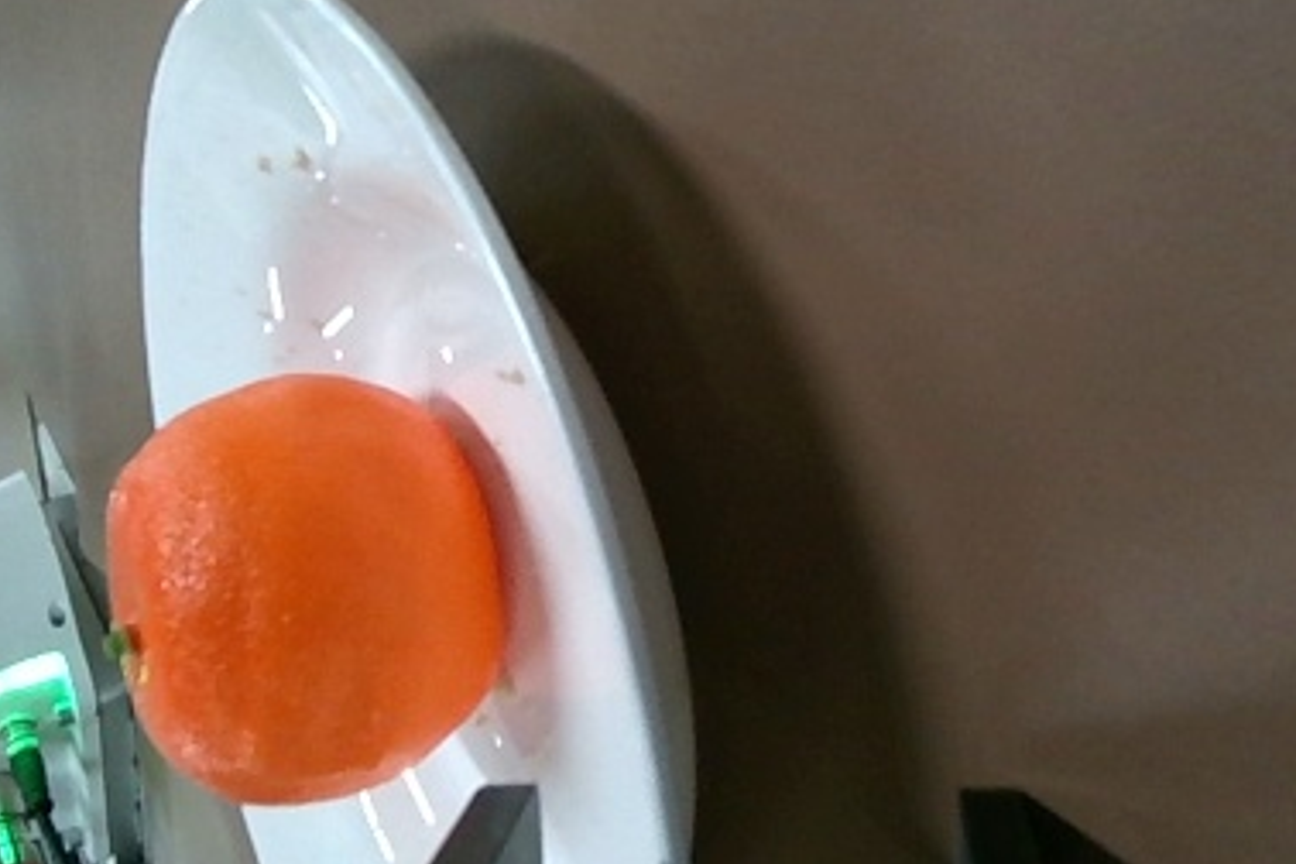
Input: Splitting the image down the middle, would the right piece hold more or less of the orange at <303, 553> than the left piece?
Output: less
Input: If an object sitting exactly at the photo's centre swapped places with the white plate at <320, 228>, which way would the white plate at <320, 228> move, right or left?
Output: right
